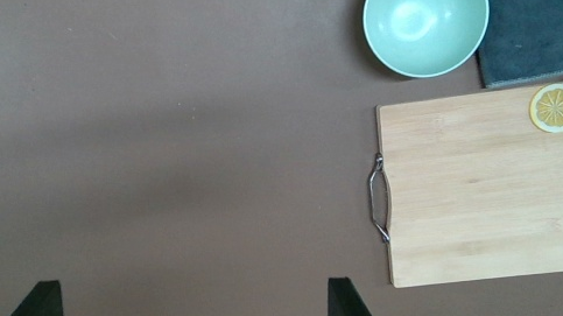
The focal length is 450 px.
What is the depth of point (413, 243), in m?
0.566
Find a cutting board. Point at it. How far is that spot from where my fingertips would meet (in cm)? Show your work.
Where the fingertips would meet: pixel (196, 286), depth ~ 16.4 cm
Cutting board: pixel (488, 190), depth ~ 54.9 cm
Forward = object depth - fingertip depth = 54.9 - 16.4 = 38.5 cm
Right of the fingertips ~ 33.3 cm
Down from the fingertips ~ 2.5 cm
Distance = sqrt(forward**2 + right**2 + down**2) = sqrt(38.5**2 + 33.3**2 + 2.5**2) = 51.0 cm
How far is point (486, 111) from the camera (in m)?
0.535
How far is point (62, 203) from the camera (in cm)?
59.1
